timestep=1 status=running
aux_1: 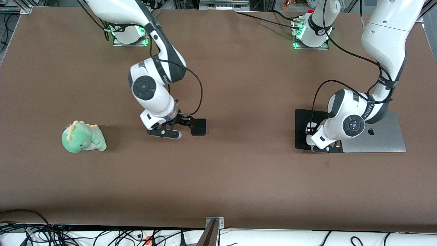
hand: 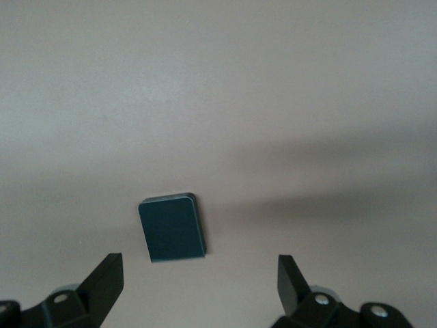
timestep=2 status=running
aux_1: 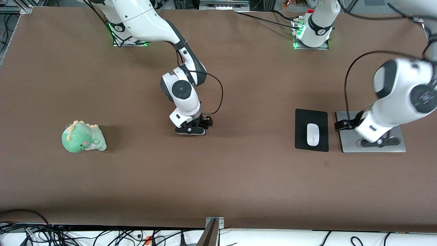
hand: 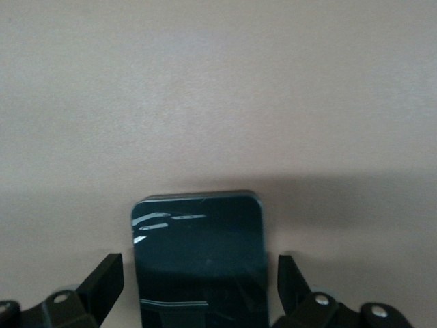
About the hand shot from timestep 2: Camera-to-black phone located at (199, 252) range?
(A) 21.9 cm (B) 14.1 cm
B

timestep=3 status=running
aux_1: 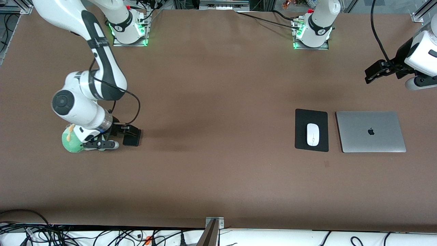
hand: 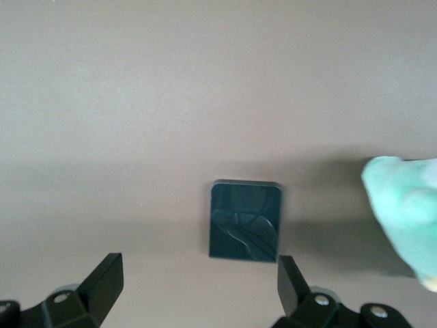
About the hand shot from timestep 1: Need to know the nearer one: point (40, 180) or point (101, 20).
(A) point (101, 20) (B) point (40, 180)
A

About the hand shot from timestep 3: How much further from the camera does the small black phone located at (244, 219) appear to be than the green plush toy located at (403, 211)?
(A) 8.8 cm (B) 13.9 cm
A

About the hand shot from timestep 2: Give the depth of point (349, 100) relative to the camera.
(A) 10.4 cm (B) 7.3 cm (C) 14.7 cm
C

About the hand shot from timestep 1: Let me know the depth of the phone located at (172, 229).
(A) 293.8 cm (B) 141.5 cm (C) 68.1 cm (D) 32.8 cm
D

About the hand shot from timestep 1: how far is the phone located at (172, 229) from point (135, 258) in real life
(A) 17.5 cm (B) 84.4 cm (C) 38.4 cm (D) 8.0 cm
D

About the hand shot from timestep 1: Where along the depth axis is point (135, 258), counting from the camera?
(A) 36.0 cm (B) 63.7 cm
A

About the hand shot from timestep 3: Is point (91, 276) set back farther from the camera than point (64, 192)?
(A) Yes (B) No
B

